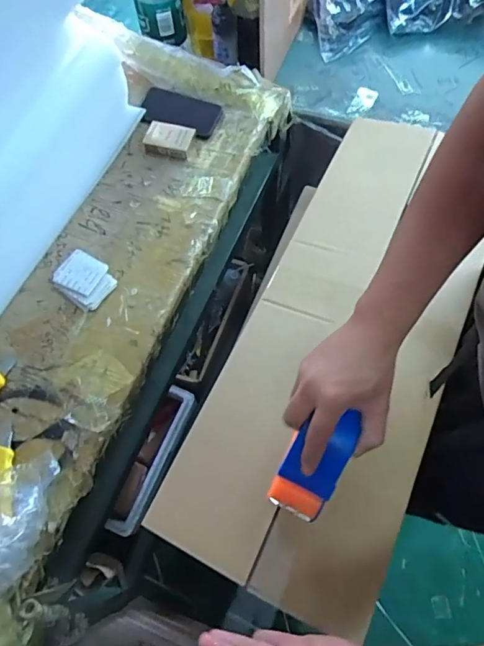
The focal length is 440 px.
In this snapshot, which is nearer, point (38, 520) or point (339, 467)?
point (339, 467)

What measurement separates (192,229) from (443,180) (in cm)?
44.3

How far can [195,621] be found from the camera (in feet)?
3.62

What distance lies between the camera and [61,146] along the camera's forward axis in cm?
78.3

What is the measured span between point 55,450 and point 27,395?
0.328 feet

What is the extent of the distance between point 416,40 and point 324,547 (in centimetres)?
110.5

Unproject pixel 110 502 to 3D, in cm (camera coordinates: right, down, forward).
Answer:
(-33.8, 46.0, 112.3)

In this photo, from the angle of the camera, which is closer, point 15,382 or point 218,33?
point 15,382

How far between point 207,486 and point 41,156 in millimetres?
612

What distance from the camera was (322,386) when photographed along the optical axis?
1.416 feet

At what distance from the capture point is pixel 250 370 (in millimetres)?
651

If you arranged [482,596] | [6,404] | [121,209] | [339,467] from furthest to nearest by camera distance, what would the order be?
[482,596]
[121,209]
[6,404]
[339,467]

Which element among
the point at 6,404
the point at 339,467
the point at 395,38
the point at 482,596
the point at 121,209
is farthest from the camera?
the point at 482,596

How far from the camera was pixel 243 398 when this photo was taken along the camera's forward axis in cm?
64.7

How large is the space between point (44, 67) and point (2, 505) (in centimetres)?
63.0

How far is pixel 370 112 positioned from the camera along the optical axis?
37.76 inches

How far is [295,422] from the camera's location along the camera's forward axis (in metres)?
0.46

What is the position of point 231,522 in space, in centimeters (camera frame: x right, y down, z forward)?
(-1.3, 25.2, 55.6)

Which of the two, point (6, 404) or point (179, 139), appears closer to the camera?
point (6, 404)

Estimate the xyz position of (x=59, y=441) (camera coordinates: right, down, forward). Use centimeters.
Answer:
(-25.7, 16.7, 61.6)

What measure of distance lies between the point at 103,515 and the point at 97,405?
610mm

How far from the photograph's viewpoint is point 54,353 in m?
0.67

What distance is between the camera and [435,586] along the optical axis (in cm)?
118.3
